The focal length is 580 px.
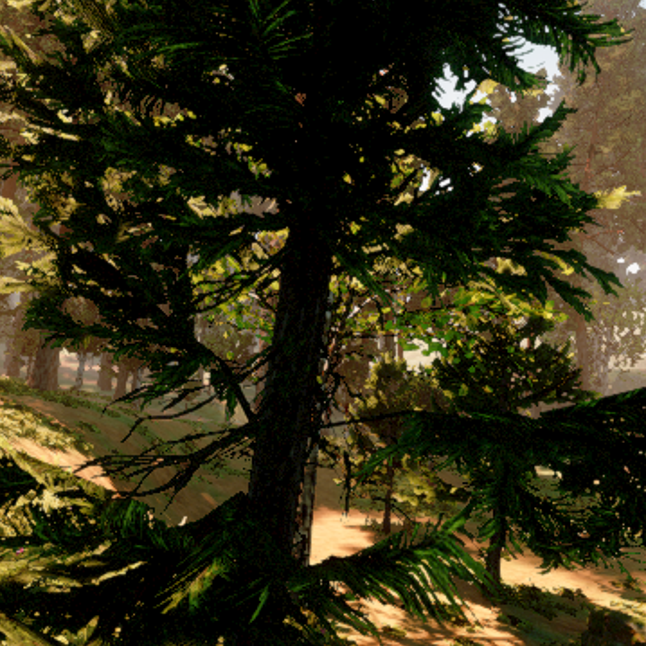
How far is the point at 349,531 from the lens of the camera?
20670 mm

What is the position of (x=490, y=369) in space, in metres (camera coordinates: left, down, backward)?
(-4.36, 1.20, -16.63)

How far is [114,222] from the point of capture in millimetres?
5506

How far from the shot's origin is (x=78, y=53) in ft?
16.9

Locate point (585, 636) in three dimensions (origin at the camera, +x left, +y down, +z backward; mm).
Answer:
(-5148, 6298, -13008)

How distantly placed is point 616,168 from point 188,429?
173ft

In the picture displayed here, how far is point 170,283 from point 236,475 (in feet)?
65.8

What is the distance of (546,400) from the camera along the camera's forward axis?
1627cm

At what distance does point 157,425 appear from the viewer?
23.7 meters

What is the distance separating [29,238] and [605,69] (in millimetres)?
67403

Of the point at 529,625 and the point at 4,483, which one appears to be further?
the point at 529,625

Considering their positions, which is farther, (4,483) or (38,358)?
(38,358)

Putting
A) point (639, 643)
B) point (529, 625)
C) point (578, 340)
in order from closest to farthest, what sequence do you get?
point (639, 643) → point (529, 625) → point (578, 340)

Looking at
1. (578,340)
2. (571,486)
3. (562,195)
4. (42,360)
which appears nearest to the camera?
(562,195)

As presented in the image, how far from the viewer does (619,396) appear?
12.3 feet

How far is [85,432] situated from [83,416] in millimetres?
1801

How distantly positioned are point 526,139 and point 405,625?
13.0 meters

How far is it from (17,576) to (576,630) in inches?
615

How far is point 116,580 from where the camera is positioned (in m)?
2.66

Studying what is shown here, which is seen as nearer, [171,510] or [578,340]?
[171,510]

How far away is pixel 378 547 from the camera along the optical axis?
1.98m

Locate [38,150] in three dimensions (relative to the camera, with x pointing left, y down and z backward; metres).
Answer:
(2.27, -1.37, -4.21)

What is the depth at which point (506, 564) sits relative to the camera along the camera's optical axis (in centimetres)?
1960
